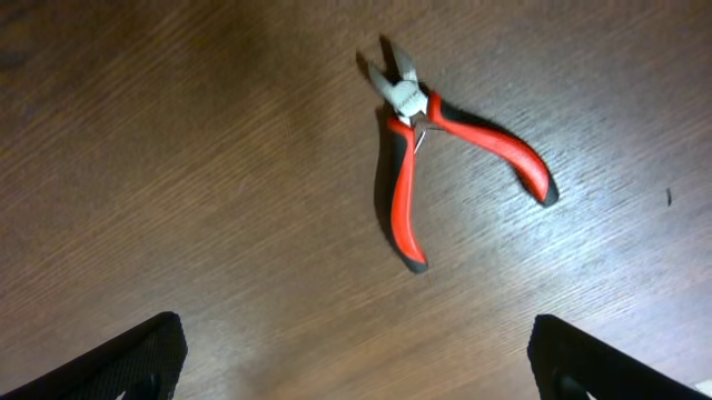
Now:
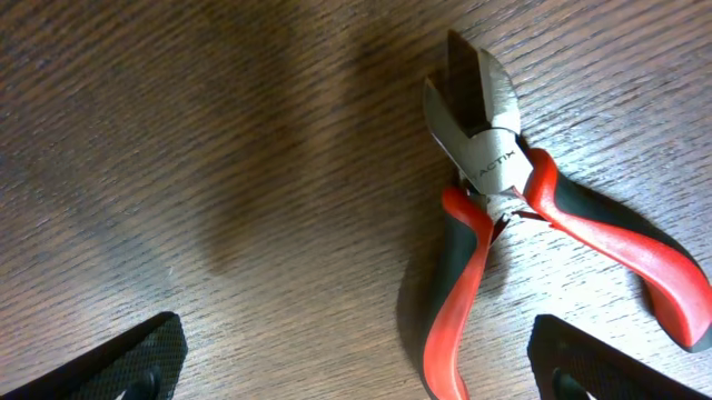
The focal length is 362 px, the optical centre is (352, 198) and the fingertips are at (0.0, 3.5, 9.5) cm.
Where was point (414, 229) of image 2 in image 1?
[377, 145]
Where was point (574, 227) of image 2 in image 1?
[456, 129]
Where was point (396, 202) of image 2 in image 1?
[365, 131]
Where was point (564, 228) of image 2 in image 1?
[453, 131]
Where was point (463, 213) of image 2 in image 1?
[397, 127]
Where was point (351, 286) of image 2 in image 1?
[346, 187]
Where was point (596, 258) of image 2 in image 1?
[485, 157]
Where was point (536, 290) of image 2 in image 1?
[455, 182]
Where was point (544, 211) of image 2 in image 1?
[437, 120]
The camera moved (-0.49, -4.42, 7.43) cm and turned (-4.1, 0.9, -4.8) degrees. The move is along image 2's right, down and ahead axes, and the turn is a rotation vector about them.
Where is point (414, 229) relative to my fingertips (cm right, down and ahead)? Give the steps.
Same point in image 1: (377, 145)
Lens distortion: small
Corrected for the turn = (377, 145) rotated by (4.1, -0.9, 4.8) degrees = (377, 120)
Disparity in y = 120 − 229 = -109 px
Pixels from centre = 120 − 198 = -78 px
Depth = (focal length × move down − pixels from centre × move ahead) ÷ disparity = (362 × (-4.42) − (-78) × 7.43) ÷ (-109) = (-1600.04 − (-579.54)) ÷ (-109) = -1020.5 ÷ (-109) = 9.4 cm
Right of the camera = (x − centre x) × depth ÷ focal length = (414 − 352) × 9.4 ÷ 362 = 1.6 cm
Down from the camera = (y − centre y) × depth ÷ focal length = (229 − 198) × 9.4 ÷ 362 = 0.8 cm
From the fingertips = (right, down, depth) − fingertips = (1.6, 0.8, 9.4) − (0.0, 3.5, 9.5) = (1.6, -2.7, -0.1) cm
Is that point where the fingertips would close? no
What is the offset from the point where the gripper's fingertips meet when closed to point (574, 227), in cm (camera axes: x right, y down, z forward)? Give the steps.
Same point in image 1: (456, 129)
Lens distortion: small
Corrected for the turn = (456, 129) rotated by (4.1, -0.9, 4.8) degrees = (458, 111)
Disparity in x = 458 − 574 = -116 px
Pixels from centre = 458 − 352 = 106 px
Depth = (focal length × move right − pixels from centre × move ahead) ÷ disparity = (362 × (-0.49) − 106 × 7.43) ÷ (-116) = (-177.38 − 787.58) ÷ (-116) = -964.96 ÷ (-116) = 8.3 cm
Right of the camera = (x − centre x) × depth ÷ focal length = (574 − 352) × 8.3 ÷ 362 = 5.1 cm
Down from the camera = (y − centre y) × depth ÷ focal length = (227 − 198) × 8.3 ÷ 362 = 0.7 cm
From the fingertips = (right, down, depth) − fingertips = (5.1, 0.7, 8.3) − (0.0, 3.5, 9.5) = (5.1, -2.8, -1.2) cm
Is that point where the fingertips would close? no
